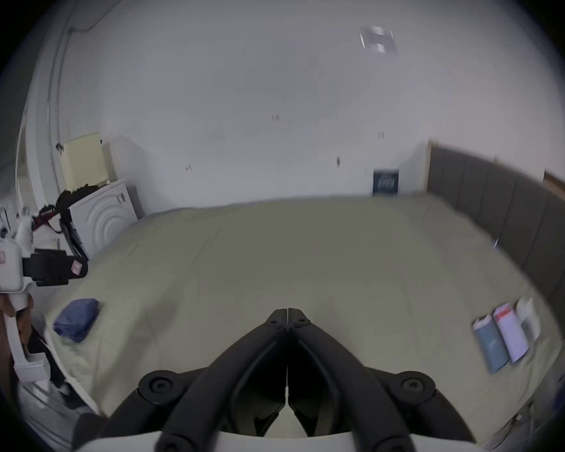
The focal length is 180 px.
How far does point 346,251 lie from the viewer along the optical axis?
56.4 cm

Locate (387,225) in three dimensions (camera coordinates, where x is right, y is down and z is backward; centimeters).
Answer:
(43.2, -0.7, -68.1)

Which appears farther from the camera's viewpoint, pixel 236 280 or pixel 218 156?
pixel 218 156

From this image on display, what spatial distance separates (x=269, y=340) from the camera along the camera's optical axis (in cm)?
7.4

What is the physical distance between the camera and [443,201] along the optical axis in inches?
28.35

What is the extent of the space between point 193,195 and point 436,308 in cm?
142.7

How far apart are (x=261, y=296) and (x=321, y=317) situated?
157 millimetres

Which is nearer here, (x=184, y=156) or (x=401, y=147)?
(x=401, y=147)

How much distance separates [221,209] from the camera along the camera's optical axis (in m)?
1.054

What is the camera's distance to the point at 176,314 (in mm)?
387

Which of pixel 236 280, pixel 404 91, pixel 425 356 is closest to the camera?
pixel 425 356

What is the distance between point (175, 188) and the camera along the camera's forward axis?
1.214 metres

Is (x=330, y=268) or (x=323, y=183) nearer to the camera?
(x=330, y=268)

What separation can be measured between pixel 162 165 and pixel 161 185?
0.520ft

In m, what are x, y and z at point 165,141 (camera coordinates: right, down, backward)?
(-0.838, -0.615, -1.060)

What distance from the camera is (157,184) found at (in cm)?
122.0

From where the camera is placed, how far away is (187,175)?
1.159 metres

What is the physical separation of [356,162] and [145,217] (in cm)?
149.9

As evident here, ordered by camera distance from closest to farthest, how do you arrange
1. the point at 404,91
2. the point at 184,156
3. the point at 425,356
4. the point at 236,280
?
the point at 425,356, the point at 236,280, the point at 404,91, the point at 184,156

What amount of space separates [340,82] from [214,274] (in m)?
1.124

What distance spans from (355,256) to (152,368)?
2.027ft

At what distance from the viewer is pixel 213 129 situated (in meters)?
1.006

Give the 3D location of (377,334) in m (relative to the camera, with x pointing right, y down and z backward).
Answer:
(0.193, 0.220, -0.298)
